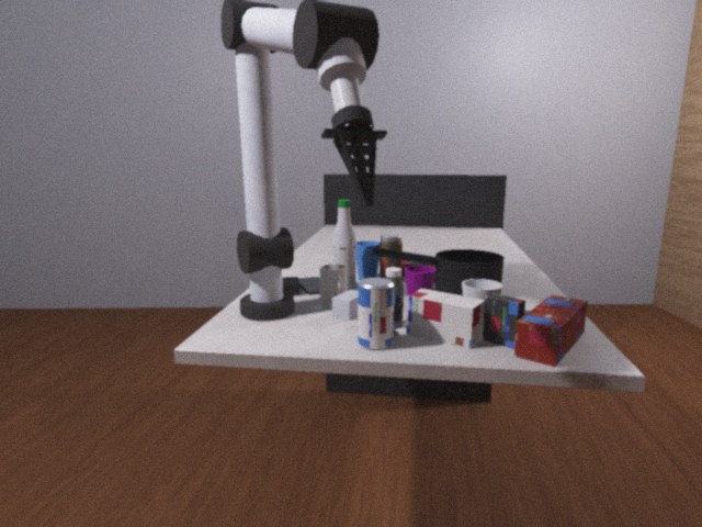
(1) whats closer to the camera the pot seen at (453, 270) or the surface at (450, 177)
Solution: Of the pot seen at (453, 270) and the surface at (450, 177), the camera is closer to the pot seen at (453, 270).
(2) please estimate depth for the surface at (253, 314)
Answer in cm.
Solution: Along the camera's viewing axis, the surface at (253, 314) is 106.0 centimeters out.
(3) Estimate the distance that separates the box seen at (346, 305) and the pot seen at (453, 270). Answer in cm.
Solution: The direct distance between the box seen at (346, 305) and the pot seen at (453, 270) works out to 30.1 centimeters.
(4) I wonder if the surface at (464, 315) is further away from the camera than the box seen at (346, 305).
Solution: No.
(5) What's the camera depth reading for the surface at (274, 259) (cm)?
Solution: Looking through the camera, the surface at (274, 259) is about 105.5 centimeters away.
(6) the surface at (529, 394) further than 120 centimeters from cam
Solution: Yes.
